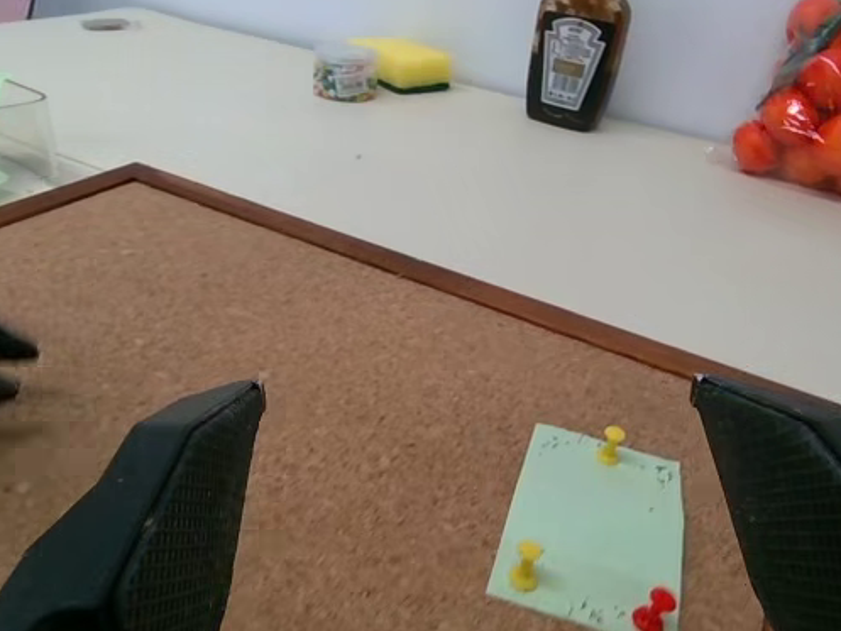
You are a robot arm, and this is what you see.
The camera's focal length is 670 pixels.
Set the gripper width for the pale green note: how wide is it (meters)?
0.052 metres

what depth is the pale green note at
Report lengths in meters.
0.200 metres

